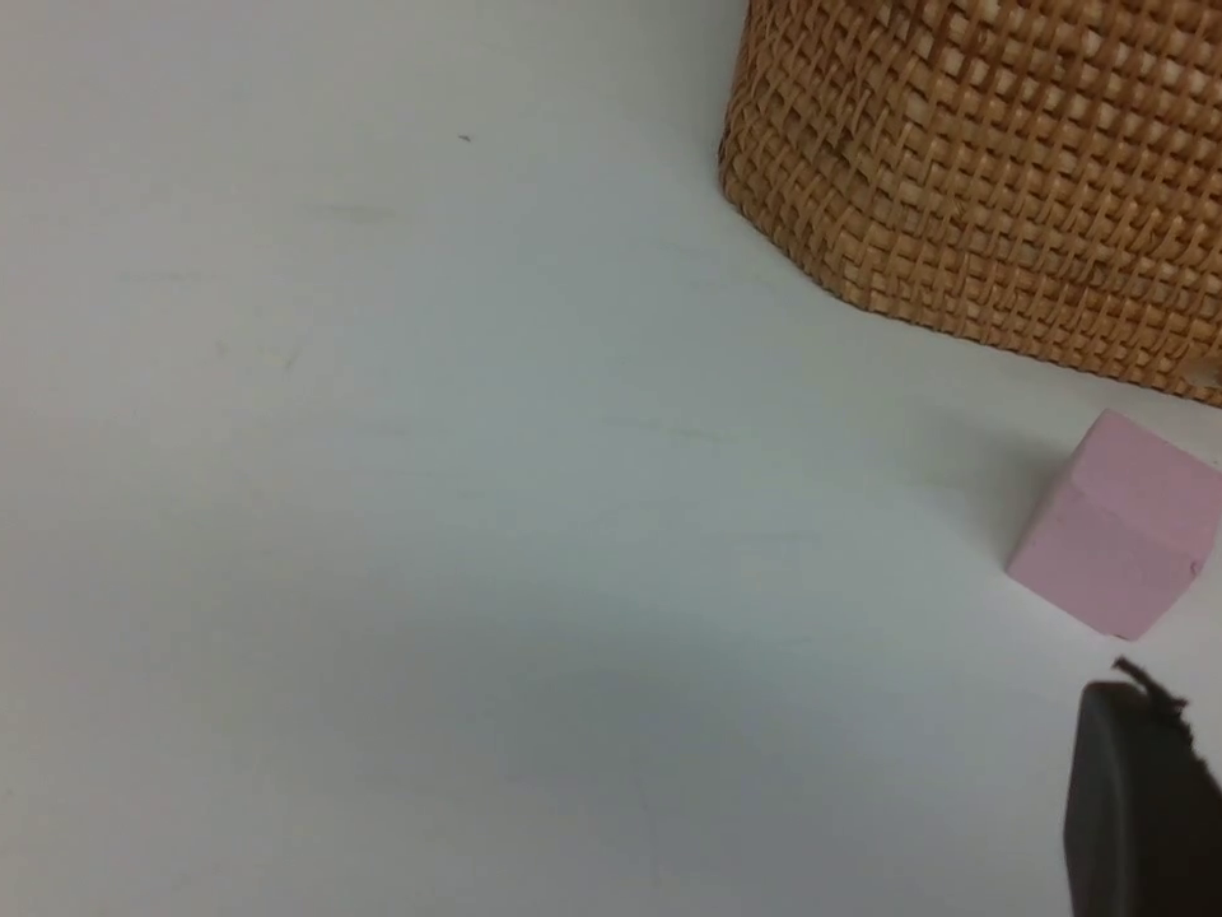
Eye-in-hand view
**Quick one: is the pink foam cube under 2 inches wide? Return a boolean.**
true

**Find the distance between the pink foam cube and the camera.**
Approximately 9.8 inches.

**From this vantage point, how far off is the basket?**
Somewhere near 11.8 inches.

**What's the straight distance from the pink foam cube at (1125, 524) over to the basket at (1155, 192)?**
~3.9 inches

